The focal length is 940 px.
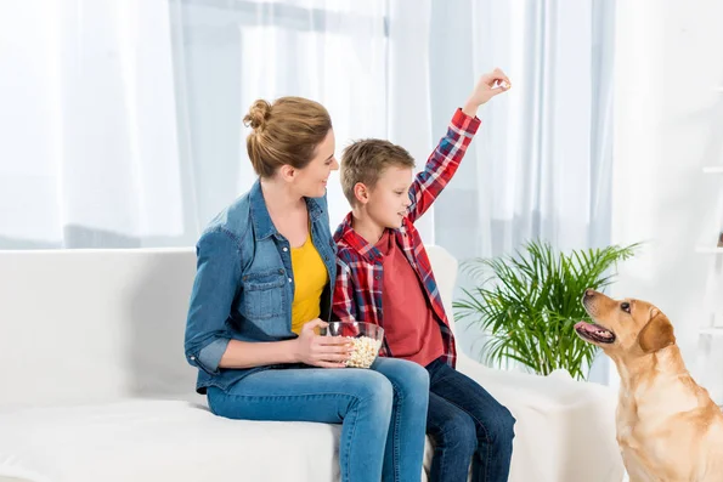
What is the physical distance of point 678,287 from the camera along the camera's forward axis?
146 inches

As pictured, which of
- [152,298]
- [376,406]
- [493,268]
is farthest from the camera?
[493,268]

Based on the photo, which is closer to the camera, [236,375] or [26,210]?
[236,375]

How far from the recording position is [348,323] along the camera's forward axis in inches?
73.8

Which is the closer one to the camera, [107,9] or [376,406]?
[376,406]

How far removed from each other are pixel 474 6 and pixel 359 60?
2.09ft

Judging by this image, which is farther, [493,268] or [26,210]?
[493,268]

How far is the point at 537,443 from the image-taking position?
221cm

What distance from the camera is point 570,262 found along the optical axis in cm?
319

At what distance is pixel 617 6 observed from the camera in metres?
3.86

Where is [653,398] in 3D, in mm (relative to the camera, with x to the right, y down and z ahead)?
(627, 340, 2021)

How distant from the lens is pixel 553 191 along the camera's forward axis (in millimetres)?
3855

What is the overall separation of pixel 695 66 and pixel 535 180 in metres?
0.75

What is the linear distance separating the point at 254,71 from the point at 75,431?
1.49 m

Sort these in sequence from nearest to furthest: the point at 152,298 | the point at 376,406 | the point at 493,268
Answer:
the point at 376,406 → the point at 152,298 → the point at 493,268

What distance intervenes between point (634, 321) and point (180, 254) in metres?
1.08

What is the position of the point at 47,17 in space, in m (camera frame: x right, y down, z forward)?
(-0.85, -0.61, 2.55)

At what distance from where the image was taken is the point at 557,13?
3.79 m

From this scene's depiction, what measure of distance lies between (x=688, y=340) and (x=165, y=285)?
7.41 feet

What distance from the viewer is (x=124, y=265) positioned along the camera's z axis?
7.34 ft

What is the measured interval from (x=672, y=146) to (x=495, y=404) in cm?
199

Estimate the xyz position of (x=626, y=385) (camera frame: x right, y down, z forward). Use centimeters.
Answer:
(59, 32, 209)

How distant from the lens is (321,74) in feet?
10.1
